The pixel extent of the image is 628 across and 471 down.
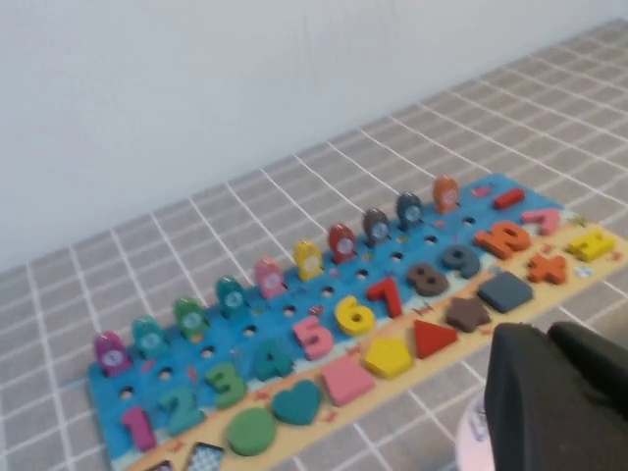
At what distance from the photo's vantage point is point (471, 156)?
70.0cm

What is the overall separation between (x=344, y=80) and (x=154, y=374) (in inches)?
18.47

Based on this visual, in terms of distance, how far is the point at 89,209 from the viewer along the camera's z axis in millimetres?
709

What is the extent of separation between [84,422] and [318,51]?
50.9 cm

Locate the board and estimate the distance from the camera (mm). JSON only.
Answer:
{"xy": [480, 189], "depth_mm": 631}

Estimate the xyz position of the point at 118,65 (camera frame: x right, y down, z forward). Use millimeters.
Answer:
(-213, -191, 651)

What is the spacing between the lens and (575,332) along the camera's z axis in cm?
10.8

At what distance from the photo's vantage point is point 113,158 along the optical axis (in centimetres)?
69.4

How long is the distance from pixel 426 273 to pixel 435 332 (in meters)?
0.071

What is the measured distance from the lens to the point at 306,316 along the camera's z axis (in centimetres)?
52.2

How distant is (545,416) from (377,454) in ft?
1.143

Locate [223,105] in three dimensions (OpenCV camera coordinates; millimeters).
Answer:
(-112, -166, 727)

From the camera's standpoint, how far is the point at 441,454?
0.394 m

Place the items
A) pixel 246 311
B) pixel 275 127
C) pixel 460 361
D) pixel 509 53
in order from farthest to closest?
pixel 509 53, pixel 275 127, pixel 246 311, pixel 460 361

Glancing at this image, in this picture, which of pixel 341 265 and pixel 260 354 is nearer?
pixel 260 354

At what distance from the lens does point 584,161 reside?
643 millimetres

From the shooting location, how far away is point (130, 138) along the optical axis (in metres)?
0.693
